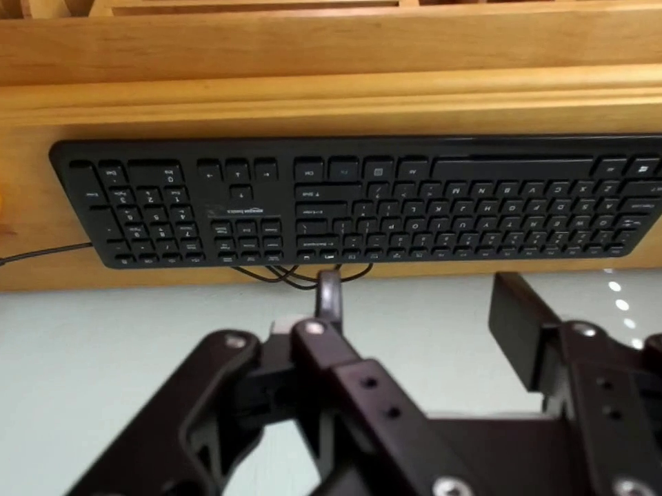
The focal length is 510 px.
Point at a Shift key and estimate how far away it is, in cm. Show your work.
Location: (323, 191)
Edges: (295, 193), (359, 192)
Apparent size = √((359 − 295)² + (193 − 192)²) = 64 px
Actual size ≈ 4.6 cm
Depth = focal length × actual size / apparent size = 510 × 4.6 / 64 = 36.7 cm
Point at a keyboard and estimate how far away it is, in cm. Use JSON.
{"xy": [385, 198], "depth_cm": 37.6}
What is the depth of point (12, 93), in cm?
32.2
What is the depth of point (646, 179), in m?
0.371
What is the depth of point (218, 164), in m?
0.338
